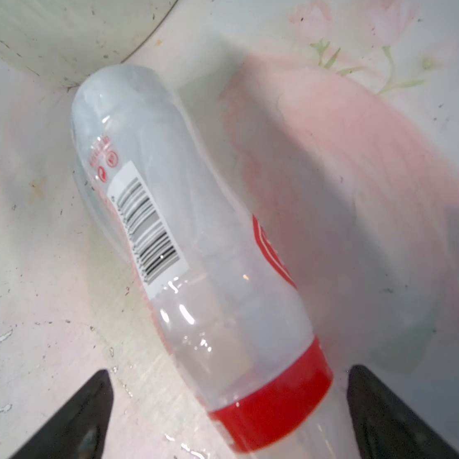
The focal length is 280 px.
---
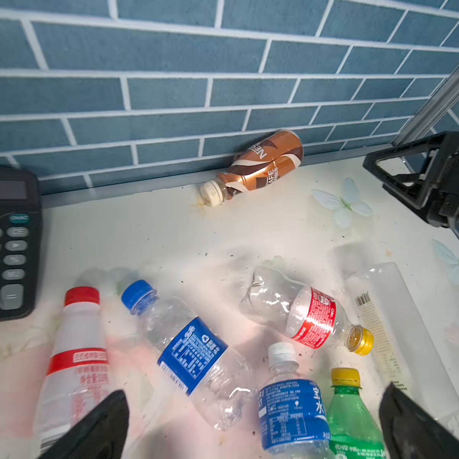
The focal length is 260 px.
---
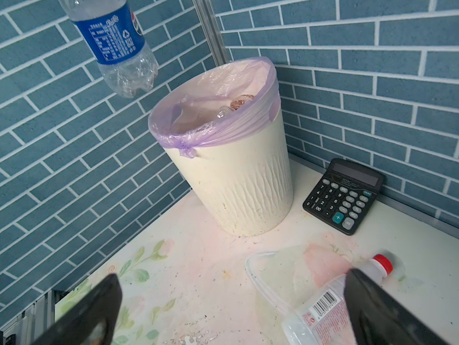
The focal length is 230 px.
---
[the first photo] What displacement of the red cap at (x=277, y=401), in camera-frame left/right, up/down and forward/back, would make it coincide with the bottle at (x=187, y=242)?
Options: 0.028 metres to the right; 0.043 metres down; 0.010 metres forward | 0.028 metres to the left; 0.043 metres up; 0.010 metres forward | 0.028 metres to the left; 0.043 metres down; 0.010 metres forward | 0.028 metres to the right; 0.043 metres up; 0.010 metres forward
0.028 metres to the left; 0.043 metres up; 0.010 metres forward

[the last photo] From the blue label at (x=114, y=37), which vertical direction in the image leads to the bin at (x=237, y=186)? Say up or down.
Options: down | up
down

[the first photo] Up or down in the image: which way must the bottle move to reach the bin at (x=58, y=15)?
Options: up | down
up

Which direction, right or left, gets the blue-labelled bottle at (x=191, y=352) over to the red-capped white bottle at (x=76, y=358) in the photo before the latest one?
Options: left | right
left

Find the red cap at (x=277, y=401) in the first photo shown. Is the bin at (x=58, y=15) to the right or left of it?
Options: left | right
left

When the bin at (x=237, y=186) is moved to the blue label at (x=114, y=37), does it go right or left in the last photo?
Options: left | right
left

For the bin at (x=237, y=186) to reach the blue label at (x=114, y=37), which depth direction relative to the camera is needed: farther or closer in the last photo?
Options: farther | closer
closer

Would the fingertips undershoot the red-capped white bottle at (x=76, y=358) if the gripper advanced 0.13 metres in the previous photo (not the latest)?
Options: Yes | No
No

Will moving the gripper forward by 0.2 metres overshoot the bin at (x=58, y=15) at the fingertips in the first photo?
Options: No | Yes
Yes

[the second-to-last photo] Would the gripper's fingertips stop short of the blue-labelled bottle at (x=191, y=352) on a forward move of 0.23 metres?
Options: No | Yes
No

